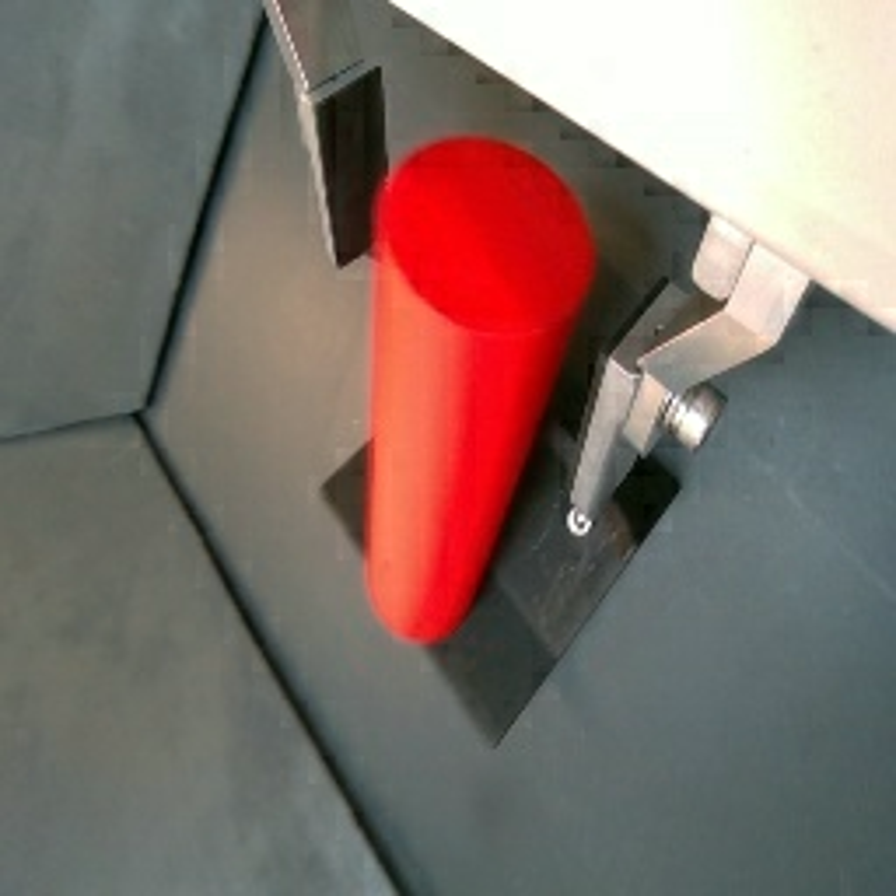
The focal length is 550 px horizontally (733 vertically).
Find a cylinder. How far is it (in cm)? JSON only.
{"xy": [488, 264], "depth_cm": 11.9}
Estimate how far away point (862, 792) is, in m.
0.190
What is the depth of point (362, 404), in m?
0.295
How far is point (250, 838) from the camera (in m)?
0.309
